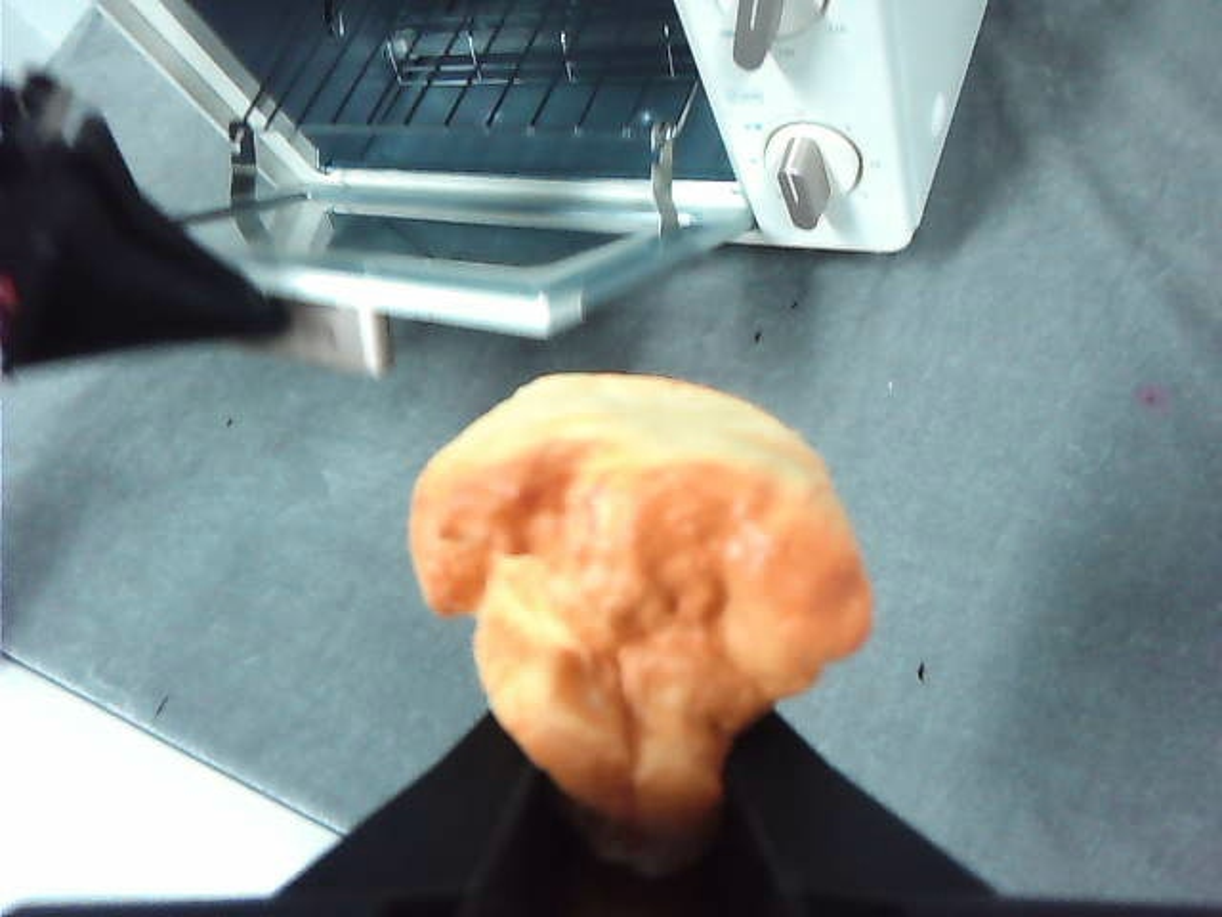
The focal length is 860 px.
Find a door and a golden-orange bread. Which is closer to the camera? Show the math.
Door: pixel (480, 295), depth: about 27.9 cm
Golden-orange bread: pixel (640, 554), depth: about 8.1 cm
Comparison: 8.1 < 27.9
Closer: golden-orange bread
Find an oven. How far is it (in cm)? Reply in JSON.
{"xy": [860, 115], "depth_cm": 29.6}
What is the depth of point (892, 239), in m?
0.35
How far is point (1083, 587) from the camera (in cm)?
30.0
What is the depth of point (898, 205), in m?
0.33
